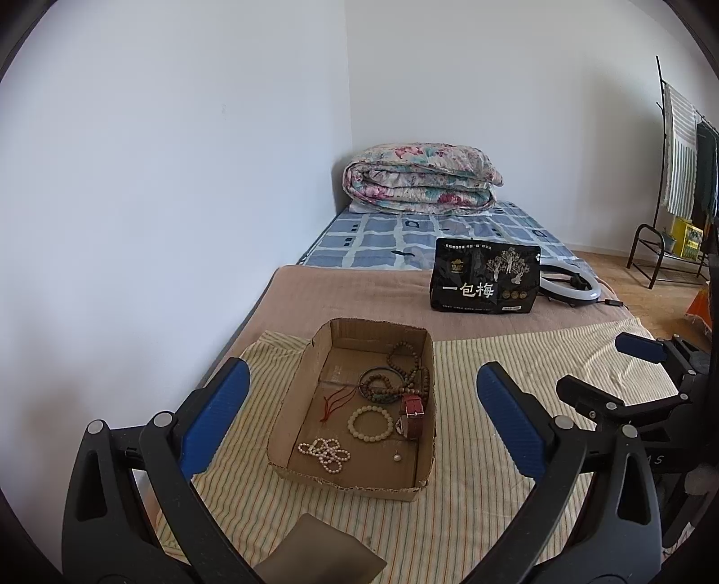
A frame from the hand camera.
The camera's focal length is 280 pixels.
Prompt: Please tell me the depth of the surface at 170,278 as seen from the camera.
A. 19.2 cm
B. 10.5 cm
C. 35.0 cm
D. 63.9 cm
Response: C

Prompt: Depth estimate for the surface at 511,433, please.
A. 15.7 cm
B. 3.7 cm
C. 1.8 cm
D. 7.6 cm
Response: D

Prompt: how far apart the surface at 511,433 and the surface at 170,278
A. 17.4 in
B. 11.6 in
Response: A

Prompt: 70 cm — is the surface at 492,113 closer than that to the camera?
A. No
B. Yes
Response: A

